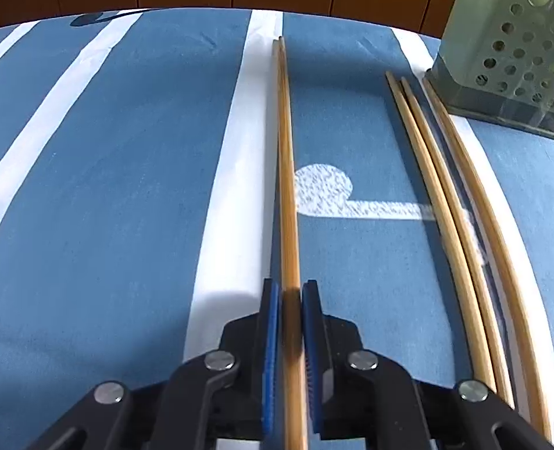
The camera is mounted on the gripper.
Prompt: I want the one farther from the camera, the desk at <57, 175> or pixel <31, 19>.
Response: Pixel <31, 19>

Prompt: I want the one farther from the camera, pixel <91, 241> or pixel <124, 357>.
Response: Pixel <91, 241>

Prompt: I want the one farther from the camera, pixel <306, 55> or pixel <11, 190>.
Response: Pixel <306, 55>

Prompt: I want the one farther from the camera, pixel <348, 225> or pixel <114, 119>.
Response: Pixel <114, 119>

